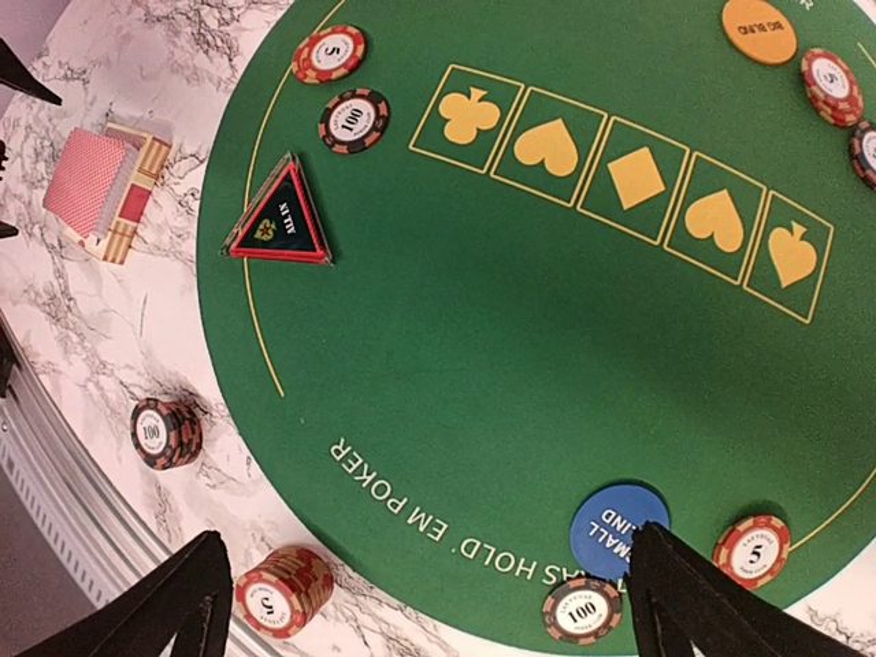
Q1. In Hebrew reading order, which of the round orange marker seen at [758, 28] or the round blue marker seen at [607, 520] would be read last?
A1. The round blue marker.

Q2. With y measured downward from the top of the image, whose center has the higher y number, the round orange marker seen at [758, 28] or the round blue marker seen at [607, 520]?
A2. The round blue marker.

Q3. To push the round orange marker seen at [758, 28] away from the round blue marker seen at [607, 520], should I put my hand on the left or right side of the round orange marker seen at [758, 28], as seen from the camera?
A3. Left.

Q4. Suppose the picture is drawn on a screen starting at its top row. Which shows up first, the round orange marker seen at [758, 28] or the round blue marker seen at [607, 520]?
A4. The round orange marker.

